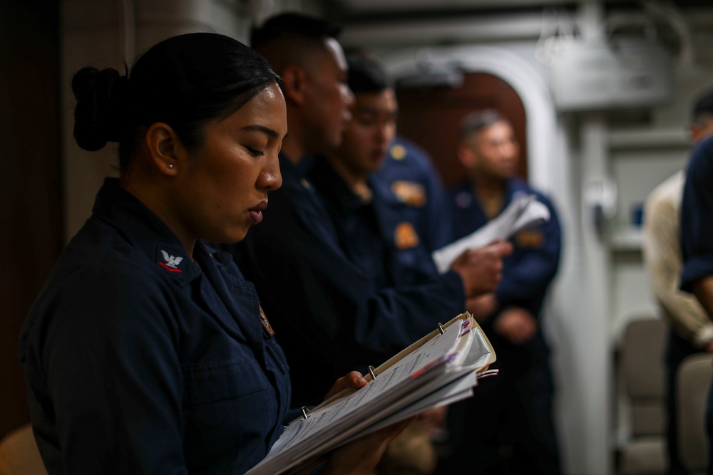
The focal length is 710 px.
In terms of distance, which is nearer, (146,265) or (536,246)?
(146,265)

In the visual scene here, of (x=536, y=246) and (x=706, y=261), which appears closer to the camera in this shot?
(x=706, y=261)

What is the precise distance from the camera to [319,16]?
13.1 ft

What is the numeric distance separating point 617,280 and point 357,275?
3.16m

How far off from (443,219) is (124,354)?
315cm

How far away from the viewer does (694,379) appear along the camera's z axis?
7.55ft

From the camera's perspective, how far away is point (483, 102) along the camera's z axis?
4359 mm

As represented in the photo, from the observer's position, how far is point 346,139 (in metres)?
2.46

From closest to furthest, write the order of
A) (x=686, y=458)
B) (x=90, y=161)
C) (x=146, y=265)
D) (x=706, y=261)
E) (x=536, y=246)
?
(x=146, y=265)
(x=90, y=161)
(x=706, y=261)
(x=686, y=458)
(x=536, y=246)

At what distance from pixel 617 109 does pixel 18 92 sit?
11.3 feet

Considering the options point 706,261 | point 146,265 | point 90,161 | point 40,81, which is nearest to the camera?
point 146,265

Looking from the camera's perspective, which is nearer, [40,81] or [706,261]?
[40,81]

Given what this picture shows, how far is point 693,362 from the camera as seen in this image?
2.41 meters

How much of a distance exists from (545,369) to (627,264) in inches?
38.0

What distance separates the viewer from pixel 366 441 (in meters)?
0.88

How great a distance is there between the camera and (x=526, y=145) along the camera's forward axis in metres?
4.32

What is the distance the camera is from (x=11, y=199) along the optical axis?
4.16 feet

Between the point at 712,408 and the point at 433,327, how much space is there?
67cm

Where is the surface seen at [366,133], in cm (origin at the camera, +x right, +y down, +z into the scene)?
(4, -37, 250)

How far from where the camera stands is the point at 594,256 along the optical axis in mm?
4066

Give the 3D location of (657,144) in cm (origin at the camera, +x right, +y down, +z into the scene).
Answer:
(173, -54, 409)

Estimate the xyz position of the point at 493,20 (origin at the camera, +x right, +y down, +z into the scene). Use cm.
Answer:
(80, -128, 419)

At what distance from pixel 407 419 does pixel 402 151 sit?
272 cm
